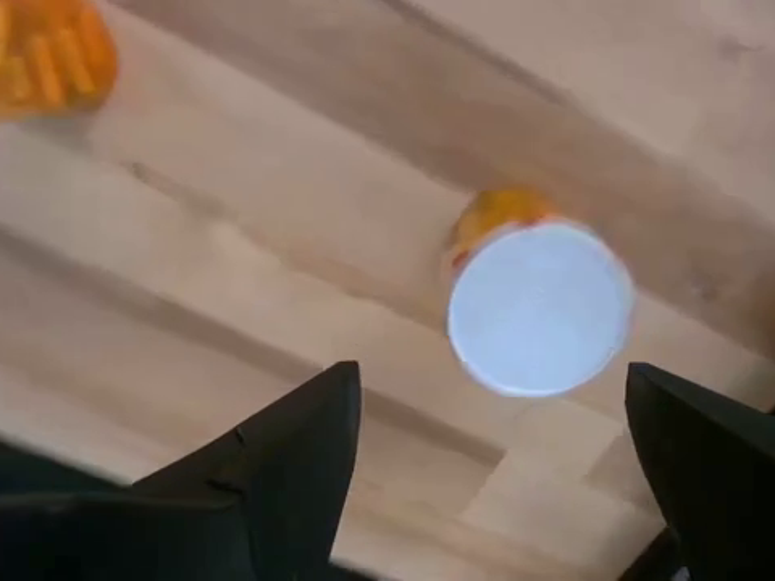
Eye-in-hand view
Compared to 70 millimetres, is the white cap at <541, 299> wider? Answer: No.
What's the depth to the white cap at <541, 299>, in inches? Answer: 5.1 inches.
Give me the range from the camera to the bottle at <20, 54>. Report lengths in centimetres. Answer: 15.1 centimetres.
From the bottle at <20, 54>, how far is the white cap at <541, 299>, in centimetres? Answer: 16.5 centimetres.
